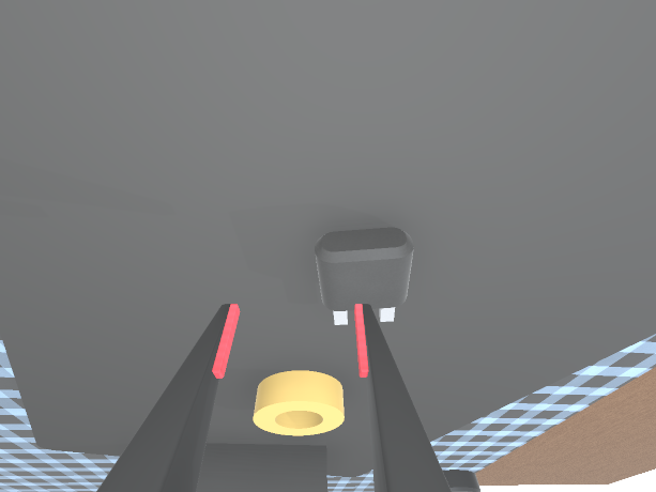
Question: The point at (281, 282) or the plug located at (364, 270), which one's closer?
Answer: plug located at (364, 270)

Question: I need the actual distance from the point at (170, 87) to the plug located at (364, 270), not the on-screen one. In inches, please. Just the number.
Answer: 3.3

Question: does the camera sit more than 20 inches from the point at (355, 379)
Answer: Nope

Question: What's the distance from my viewpoint to the point at (170, 87) in inches? Just the number.
Answer: 3.4

